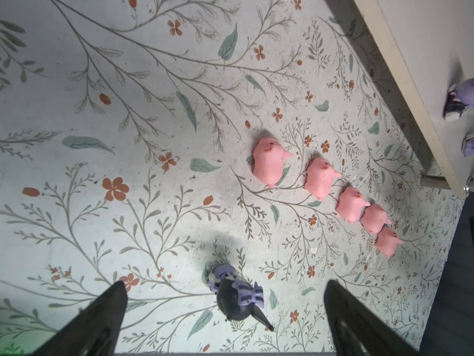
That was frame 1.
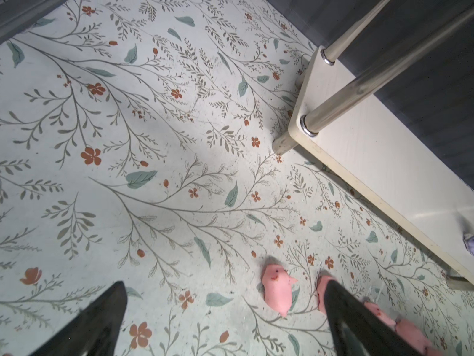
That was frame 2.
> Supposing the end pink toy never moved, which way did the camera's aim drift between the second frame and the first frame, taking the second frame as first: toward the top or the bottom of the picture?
the bottom
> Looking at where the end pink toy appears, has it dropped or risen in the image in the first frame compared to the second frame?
risen
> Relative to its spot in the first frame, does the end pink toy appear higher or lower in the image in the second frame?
lower
